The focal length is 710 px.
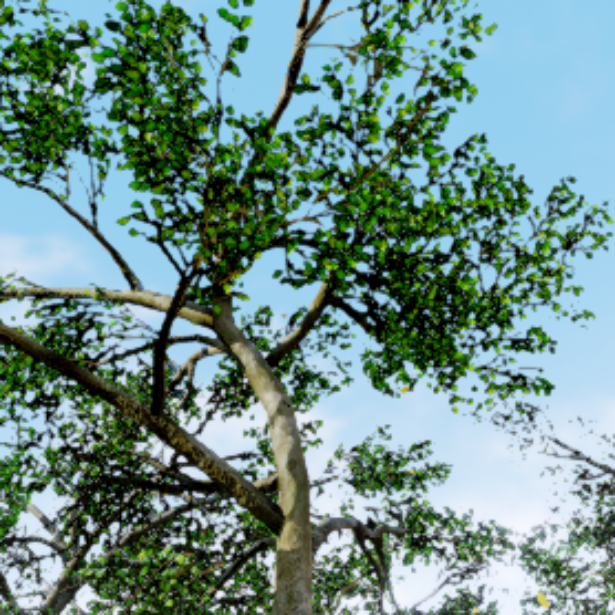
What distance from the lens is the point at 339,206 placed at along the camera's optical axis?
23.4 feet

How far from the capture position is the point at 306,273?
7.73m

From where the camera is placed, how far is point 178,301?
326 inches

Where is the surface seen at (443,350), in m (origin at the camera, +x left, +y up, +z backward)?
(-2.10, -0.66, -10.54)

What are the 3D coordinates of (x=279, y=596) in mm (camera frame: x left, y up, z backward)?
(262, -3151, -7752)

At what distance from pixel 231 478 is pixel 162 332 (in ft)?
6.38

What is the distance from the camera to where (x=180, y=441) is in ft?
28.9

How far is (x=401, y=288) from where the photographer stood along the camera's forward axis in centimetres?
1131

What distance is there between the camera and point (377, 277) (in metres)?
11.2

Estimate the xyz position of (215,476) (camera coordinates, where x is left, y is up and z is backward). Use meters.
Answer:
(1.07, -2.06, -8.71)

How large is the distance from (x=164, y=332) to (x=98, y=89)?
2.90 metres

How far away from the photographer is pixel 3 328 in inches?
343

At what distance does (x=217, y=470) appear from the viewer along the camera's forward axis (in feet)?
28.6

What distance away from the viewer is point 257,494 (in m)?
8.61
